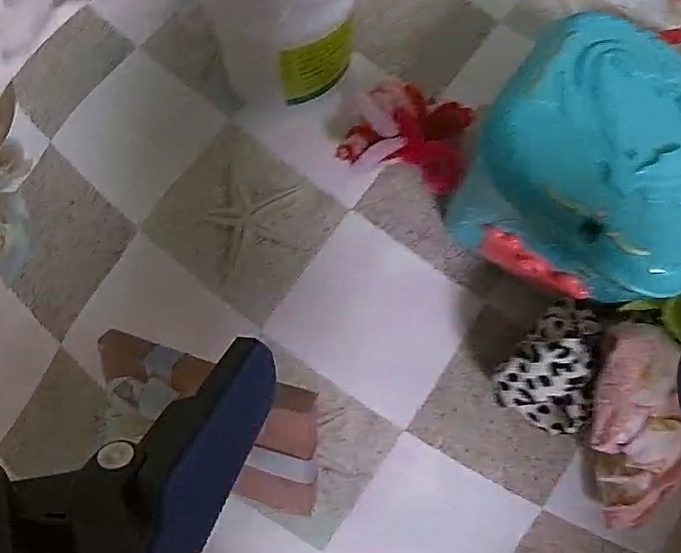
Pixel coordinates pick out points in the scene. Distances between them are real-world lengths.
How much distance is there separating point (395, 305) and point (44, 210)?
0.530 ft

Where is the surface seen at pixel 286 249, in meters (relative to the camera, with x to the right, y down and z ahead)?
(-0.022, -0.010, 0.214)

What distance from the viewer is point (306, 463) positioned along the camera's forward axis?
200 millimetres

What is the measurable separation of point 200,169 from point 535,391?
15.8 centimetres

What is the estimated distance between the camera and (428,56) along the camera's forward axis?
231mm

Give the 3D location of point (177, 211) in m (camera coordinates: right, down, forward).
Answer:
(-0.069, -0.025, 0.217)

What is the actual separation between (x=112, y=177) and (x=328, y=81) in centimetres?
10.4

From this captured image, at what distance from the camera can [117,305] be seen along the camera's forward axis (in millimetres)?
210

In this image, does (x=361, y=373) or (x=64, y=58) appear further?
(x=64, y=58)

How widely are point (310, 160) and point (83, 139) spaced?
0.11m

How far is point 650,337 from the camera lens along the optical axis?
0.15m

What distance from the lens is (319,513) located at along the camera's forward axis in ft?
0.65

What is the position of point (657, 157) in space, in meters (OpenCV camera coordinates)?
(0.090, -0.033, 0.131)

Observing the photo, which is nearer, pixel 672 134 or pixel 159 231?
pixel 672 134

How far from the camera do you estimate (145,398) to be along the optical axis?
8.02 inches

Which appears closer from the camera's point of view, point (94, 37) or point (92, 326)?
point (92, 326)

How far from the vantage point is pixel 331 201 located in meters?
0.22

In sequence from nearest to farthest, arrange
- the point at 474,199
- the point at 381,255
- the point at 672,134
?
the point at 672,134 → the point at 474,199 → the point at 381,255

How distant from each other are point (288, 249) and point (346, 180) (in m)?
0.04

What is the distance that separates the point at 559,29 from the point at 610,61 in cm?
2.1

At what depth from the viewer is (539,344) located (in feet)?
0.55

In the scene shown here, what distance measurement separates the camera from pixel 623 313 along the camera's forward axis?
16.3 centimetres

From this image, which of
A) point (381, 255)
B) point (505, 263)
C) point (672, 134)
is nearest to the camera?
point (672, 134)
